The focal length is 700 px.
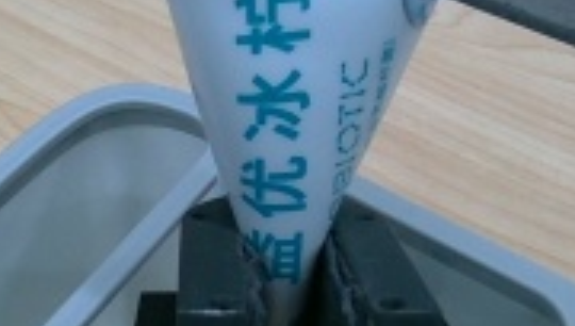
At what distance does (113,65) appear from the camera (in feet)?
1.053

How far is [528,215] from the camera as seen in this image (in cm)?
28.7

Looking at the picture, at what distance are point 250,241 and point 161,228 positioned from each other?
44mm

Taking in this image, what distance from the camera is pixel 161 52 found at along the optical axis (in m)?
0.329

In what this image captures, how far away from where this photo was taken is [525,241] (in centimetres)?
27.9

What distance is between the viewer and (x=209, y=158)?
5.47 inches

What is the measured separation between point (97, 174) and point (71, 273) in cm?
2.7

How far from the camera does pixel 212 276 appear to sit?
0.082 metres

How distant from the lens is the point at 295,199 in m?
0.084

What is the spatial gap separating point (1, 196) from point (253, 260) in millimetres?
74

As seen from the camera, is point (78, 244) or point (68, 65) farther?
point (68, 65)

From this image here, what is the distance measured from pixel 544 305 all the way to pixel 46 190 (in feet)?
0.346

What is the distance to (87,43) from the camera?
0.329 m

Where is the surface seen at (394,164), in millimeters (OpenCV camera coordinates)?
(44, 1, 298)

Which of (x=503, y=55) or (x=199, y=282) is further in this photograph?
(x=503, y=55)

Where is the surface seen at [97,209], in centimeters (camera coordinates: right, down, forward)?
(-4.8, 1.2, 16.9)

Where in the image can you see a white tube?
(308, 4)
